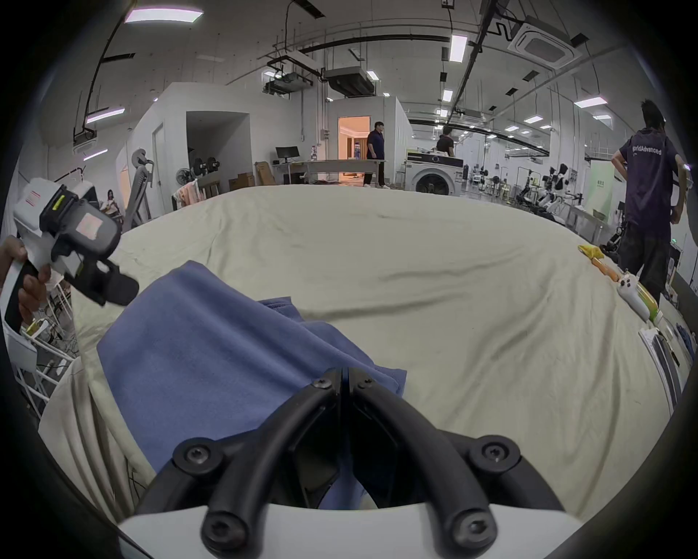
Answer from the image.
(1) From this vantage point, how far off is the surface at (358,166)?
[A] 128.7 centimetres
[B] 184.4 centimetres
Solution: B
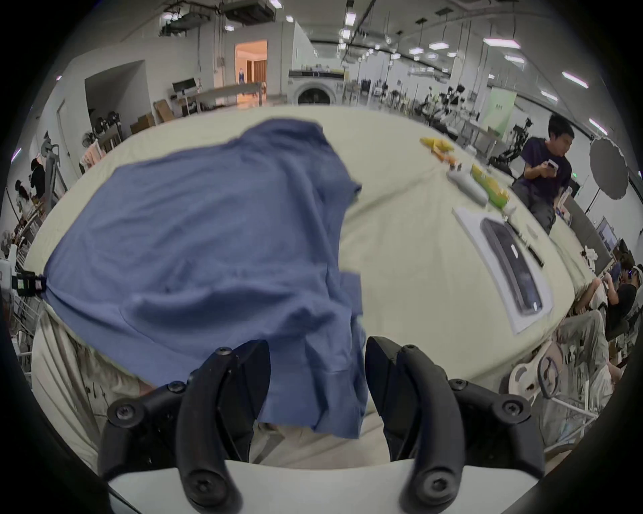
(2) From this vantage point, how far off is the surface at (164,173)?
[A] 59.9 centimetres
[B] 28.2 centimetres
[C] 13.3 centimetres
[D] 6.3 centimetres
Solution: B
